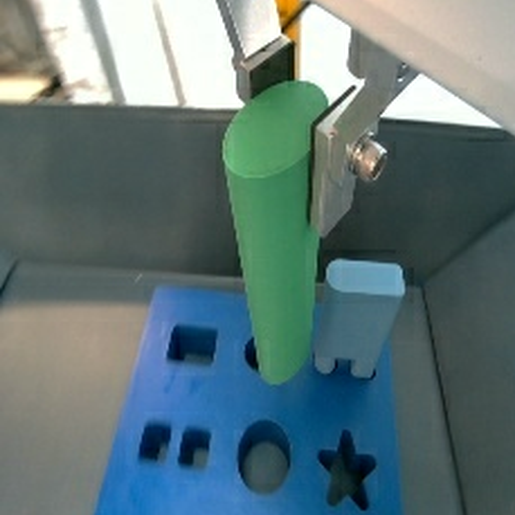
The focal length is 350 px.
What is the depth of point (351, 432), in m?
0.29
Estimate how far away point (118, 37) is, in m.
0.36
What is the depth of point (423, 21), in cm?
6.9
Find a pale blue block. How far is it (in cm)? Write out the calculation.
Position in the image: (363, 300)
Opposite edges: (322, 312), (391, 323)
Apparent size = sqrt((391 - 322)^2 + (323 - 312)^2) = 70 px
True size: about 5.0 cm
Depth = focal length * true size / apparent size = 350 * 5.0 / 70 = 25.0 cm
